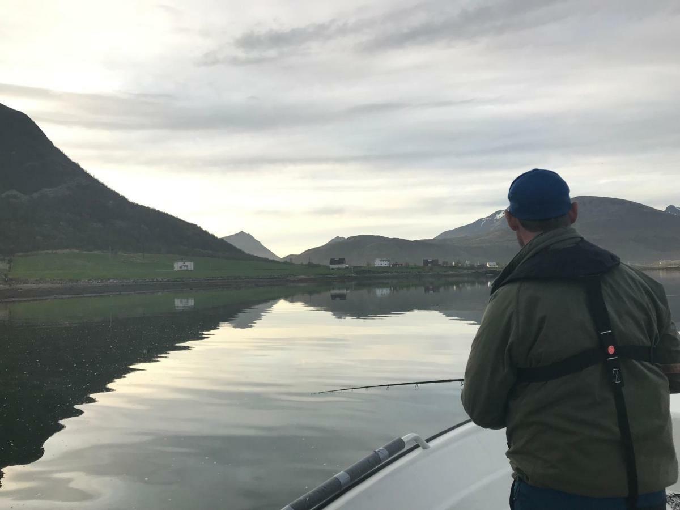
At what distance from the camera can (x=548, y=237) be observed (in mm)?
2738

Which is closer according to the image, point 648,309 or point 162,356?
point 648,309

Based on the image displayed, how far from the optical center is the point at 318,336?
22.6 meters

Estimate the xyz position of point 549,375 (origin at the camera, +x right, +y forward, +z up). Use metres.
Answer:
(0.91, 2.58, -0.53)

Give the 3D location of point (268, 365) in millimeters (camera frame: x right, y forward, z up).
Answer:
(-1931, 15945, -2984)

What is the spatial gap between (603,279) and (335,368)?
43.6 feet

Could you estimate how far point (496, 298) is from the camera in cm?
274

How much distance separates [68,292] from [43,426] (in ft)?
208

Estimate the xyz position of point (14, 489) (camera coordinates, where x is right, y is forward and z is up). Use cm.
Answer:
(-403, 732, -290)

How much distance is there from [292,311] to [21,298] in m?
33.7

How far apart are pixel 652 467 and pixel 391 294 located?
55.5m

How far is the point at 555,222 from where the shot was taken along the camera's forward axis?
2865mm

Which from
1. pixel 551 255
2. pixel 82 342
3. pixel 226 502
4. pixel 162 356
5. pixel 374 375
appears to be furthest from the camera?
pixel 82 342

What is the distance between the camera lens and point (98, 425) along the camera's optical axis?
1029cm

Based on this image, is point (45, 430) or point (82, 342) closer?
point (45, 430)

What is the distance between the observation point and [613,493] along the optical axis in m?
2.55

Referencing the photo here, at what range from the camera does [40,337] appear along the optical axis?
23438mm

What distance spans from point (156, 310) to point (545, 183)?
37.1m

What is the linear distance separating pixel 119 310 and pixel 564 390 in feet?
126

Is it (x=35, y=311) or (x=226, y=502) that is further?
(x=35, y=311)

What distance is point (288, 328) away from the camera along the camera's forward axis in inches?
995

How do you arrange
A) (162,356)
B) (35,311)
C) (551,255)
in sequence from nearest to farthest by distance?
(551,255), (162,356), (35,311)

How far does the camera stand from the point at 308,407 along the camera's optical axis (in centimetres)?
1118
